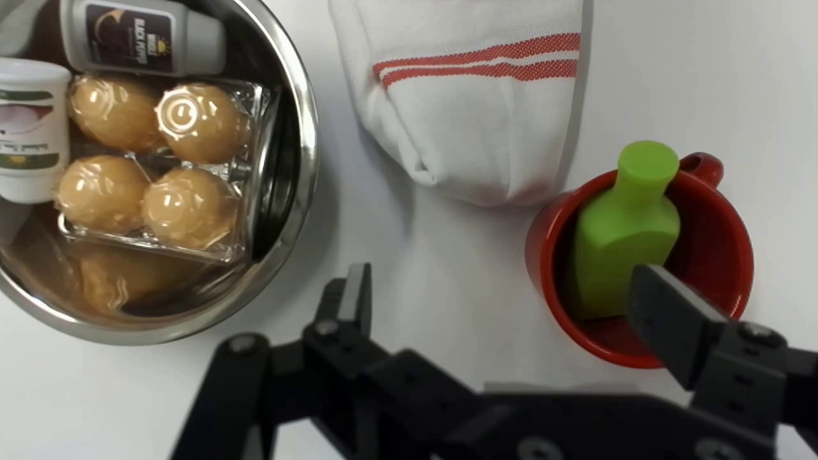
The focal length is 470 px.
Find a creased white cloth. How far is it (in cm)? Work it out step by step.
Pixel: (473, 115)
Edges: (354, 103), (576, 103)
Size in the image = 576 - 354 = 222 px
Physical size: about 12.8 cm
Distance from the camera = focal length * physical size / size in the image = 470 * 12.8 / 222 = 27.1 cm
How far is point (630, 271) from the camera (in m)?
0.227
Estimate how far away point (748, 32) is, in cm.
27.8
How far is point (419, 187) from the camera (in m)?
0.299
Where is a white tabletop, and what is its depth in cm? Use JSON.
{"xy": [447, 294], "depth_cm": 30.0}
